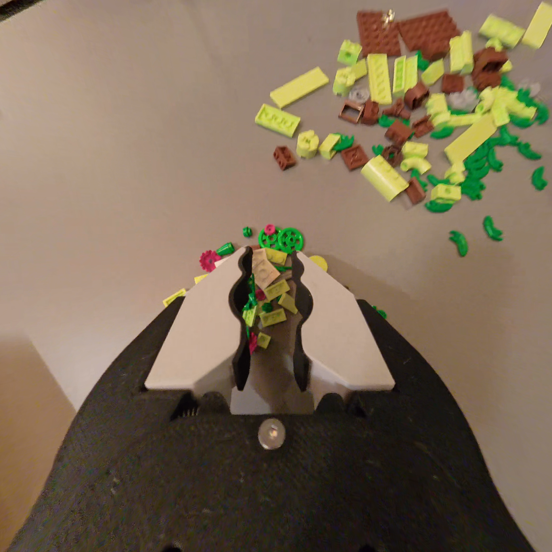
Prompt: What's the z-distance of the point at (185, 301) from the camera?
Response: It's 93 millimeters away.

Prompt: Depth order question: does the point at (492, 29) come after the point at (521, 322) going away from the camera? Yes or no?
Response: yes

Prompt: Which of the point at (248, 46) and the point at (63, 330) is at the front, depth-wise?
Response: The point at (63, 330) is closer.

